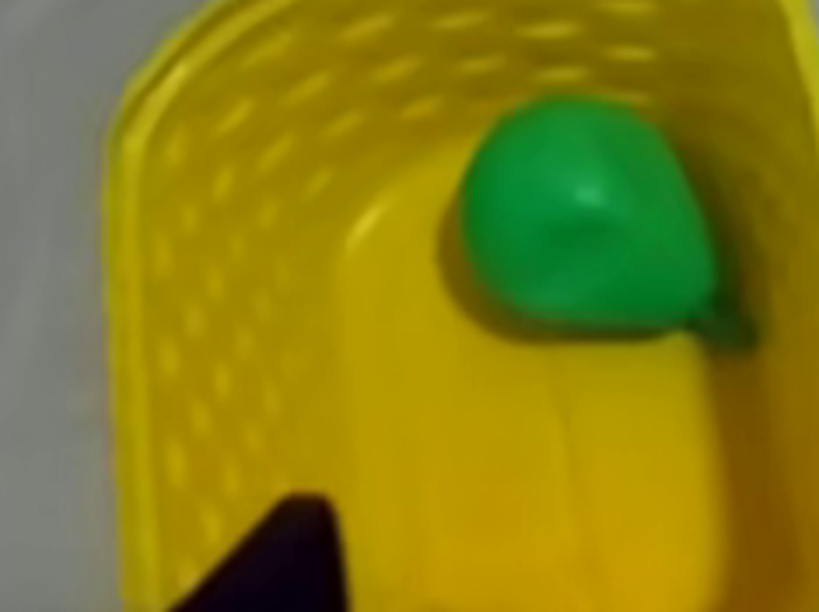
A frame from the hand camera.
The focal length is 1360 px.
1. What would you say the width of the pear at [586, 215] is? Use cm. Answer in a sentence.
Measured across, the pear at [586, 215] comes to 7.5 cm.
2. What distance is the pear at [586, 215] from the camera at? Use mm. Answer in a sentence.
The pear at [586, 215] sits 398 mm from the camera.
